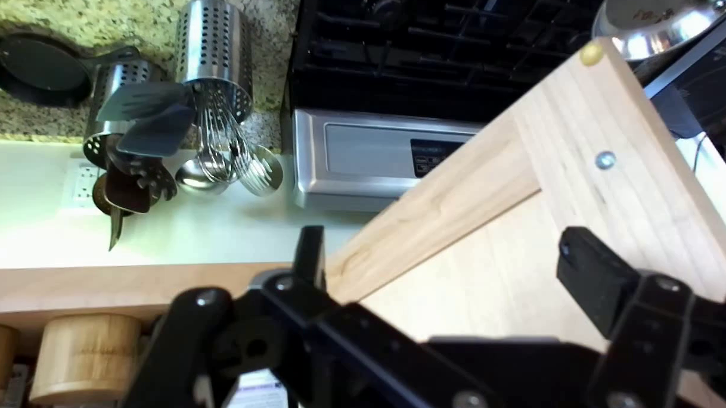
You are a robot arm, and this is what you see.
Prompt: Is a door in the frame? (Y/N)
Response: Y

